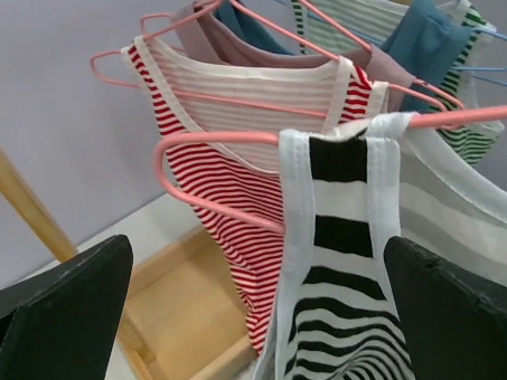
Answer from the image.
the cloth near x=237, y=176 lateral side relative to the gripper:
left
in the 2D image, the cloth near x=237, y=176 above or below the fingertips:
above
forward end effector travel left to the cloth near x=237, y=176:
294 millimeters
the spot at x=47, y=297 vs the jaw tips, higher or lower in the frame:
lower
